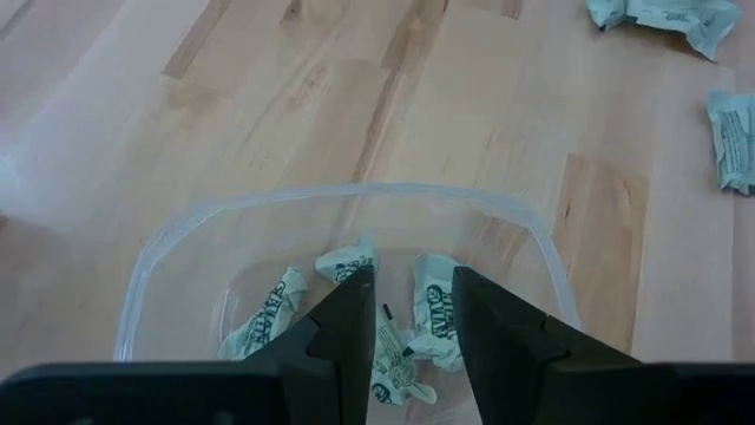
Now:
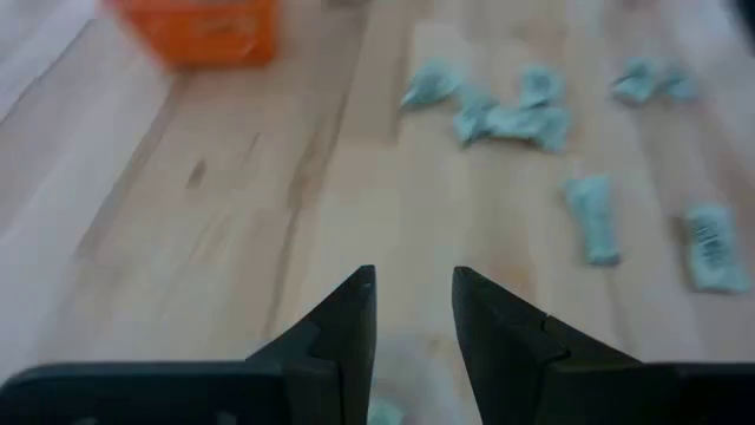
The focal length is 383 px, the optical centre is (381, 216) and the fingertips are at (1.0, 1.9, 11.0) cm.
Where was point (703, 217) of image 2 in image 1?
out of view
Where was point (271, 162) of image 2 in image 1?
[374, 13]
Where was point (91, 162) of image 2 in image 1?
out of view
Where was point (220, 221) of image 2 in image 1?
[312, 66]
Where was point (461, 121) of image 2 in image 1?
[600, 2]
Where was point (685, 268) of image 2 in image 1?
out of view
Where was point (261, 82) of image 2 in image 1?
out of view
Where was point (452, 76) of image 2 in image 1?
out of view
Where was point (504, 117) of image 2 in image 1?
[654, 4]
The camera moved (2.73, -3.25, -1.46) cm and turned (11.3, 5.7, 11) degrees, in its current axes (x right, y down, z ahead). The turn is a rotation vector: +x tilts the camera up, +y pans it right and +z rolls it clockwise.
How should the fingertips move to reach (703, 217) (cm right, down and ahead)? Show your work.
Same point in image 1: out of view, so can't triangulate
Estimated depth ≈ 23.8 cm
Right of the camera ≈ 20.3 cm
Down from the camera ≈ 0.1 cm
From the fingertips = (right, down, depth) − fingertips = (20.3, 0.1, 23.8) − (1.0, 1.9, 11.0) = (19.3, -1.8, 12.8) cm
If I closed now, would that point be between the fingertips? no
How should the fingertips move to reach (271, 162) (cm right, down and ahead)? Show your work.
Same point in image 1: (374, 13)
Lens distortion: small
With the camera's turn undone = (374, 13) rotated by (-11.3, -5.7, -11) degrees = (309, 108)
Parallax in y = 108 − 162 = -54 px
Pixels from centre = 108 − 216 = -108 px
Depth = (focal length × move down − pixels from centre × move ahead) ÷ parallax = (383 × (-3.25) − (-108) × (-1.46)) ÷ (-54) = (-1244.75 − 157.68) ÷ (-54) = -1402.43 ÷ (-54) = 26.0 cm
Right of the camera = (x − centre x) × depth ÷ focal length = (271 − 381) × 26.0 ÷ 383 = -7.5 cm
Down from the camera = (y − centre y) × depth ÷ focal length = (162 − 216) × 26.0 ÷ 383 = -3.7 cm
From the fingertips = (right, down, depth) − fingertips = (-7.5, -3.7, 26.0) − (1.0, 1.9, 11.0) = (-8.5, -5.6, 15.0) cm
If I closed now, would that point be between the fingertips? no
